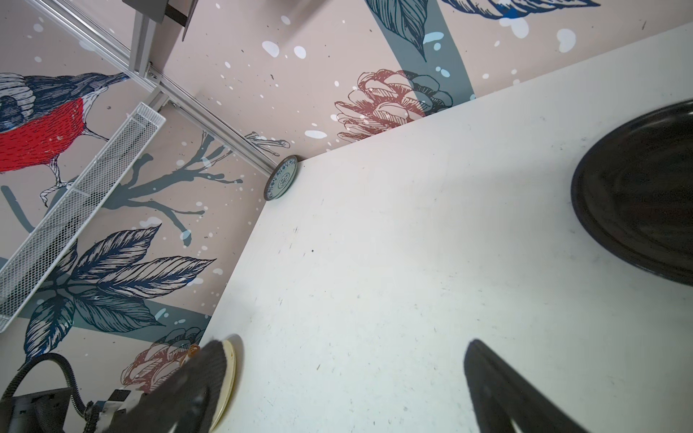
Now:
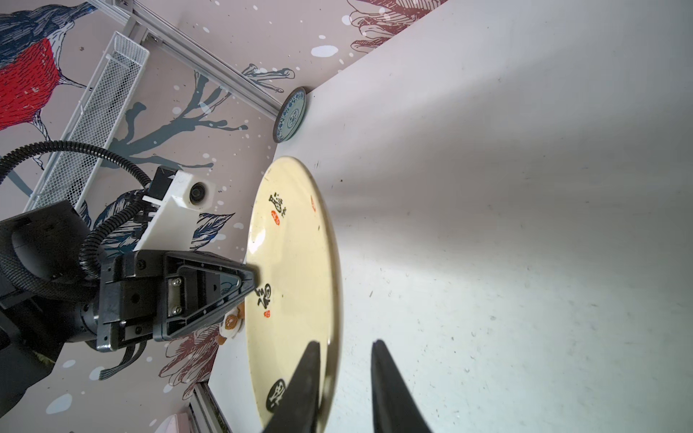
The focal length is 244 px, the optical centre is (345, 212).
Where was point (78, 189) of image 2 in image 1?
[73, 225]
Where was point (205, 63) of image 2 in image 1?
[214, 126]
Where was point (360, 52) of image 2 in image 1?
[345, 140]
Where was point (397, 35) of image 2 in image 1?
[373, 136]
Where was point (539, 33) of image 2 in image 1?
[464, 171]
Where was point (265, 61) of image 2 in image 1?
[265, 131]
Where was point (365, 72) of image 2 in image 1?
[346, 159]
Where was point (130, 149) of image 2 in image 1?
[130, 193]
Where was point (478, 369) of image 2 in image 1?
out of view
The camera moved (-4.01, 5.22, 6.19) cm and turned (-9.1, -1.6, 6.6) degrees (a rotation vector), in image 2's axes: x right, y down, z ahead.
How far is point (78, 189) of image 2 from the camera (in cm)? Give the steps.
In image 1: (73, 225)
Lens distortion: small
With the camera's turn undone = (73, 225) rotated by (9.1, 1.6, -6.6) degrees = (90, 216)
Disparity in y = 216 − 189 = 27 px
Pixels from centre = 216 − 212 = 4 px
Depth = (focal length × move down − pixels from centre × move ahead) ÷ disparity = (244 × 5.22 − 4 × 6.19) ÷ 27 = (1273.68 − 24.76) ÷ 27 = 1248.92 ÷ 27 = 46.3 cm
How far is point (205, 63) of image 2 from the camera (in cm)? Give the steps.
In image 1: (214, 126)
Lens distortion: small, but non-square pixels can throw off triangulation
Depth ≈ 61.2 cm
